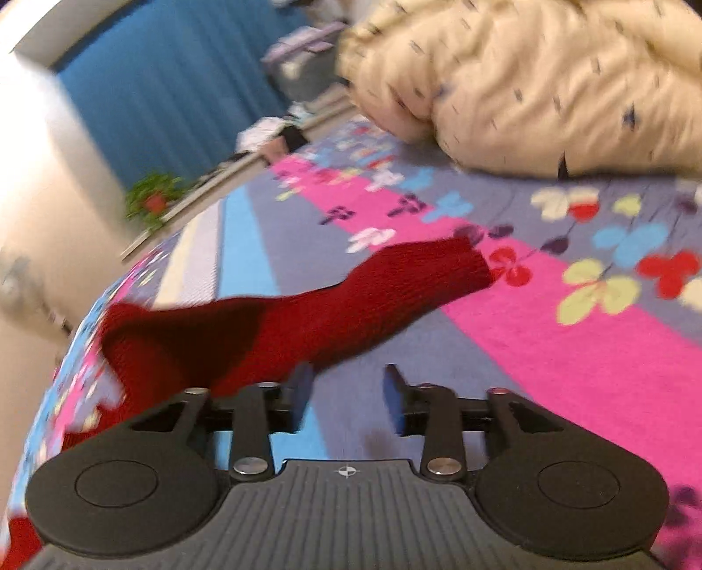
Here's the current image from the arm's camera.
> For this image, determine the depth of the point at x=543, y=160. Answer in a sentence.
From the viewpoint of this photo, the point at x=543, y=160 is 0.304 m away.
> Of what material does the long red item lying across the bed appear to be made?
It appears to be made of a soft knitted fabric.
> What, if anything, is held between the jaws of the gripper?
Nothing
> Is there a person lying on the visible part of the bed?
No, there is not.
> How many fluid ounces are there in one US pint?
There are 16 US fluid ounces in one US pint.
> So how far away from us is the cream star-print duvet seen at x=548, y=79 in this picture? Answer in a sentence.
From where the picture was taken, the cream star-print duvet seen at x=548, y=79 is about 0.247 m away.
